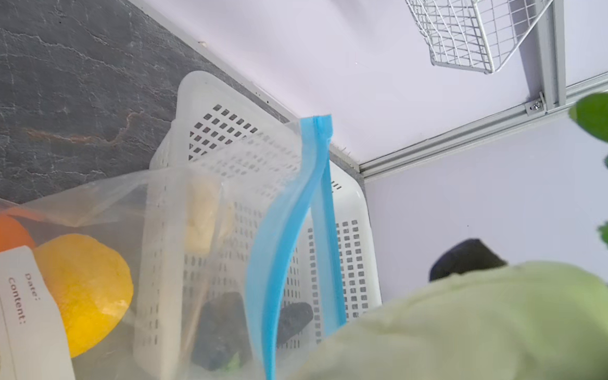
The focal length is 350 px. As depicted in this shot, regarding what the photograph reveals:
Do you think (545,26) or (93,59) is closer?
(93,59)

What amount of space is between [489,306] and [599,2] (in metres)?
0.65

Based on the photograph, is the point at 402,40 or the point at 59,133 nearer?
the point at 59,133

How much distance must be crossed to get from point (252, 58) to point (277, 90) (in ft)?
0.28

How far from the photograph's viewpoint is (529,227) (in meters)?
0.73

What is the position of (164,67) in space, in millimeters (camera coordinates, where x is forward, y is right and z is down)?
(411, -168, -136)

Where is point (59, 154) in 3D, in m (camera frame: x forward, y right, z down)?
(0.279, -0.208, -0.028)

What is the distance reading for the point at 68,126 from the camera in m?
0.29

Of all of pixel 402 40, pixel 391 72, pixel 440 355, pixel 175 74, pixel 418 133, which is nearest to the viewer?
pixel 440 355

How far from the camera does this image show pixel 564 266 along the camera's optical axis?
88mm

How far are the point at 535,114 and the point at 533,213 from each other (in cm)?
18.2

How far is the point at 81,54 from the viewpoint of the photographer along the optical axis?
32.3 cm

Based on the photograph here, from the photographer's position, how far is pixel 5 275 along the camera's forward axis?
159 mm

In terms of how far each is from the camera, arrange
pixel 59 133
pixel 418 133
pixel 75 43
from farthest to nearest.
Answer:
pixel 418 133
pixel 75 43
pixel 59 133

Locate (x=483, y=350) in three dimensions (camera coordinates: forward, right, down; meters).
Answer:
(0.079, 0.038, 0.033)

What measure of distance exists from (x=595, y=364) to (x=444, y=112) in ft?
2.46

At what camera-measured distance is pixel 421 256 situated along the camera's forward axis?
81.7 centimetres

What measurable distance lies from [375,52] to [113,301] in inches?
20.43

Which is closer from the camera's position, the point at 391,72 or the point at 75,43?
the point at 75,43

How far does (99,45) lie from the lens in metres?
0.34

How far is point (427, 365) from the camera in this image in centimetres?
8.2

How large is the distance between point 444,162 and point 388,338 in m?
0.81

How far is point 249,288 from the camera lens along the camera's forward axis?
0.10 meters
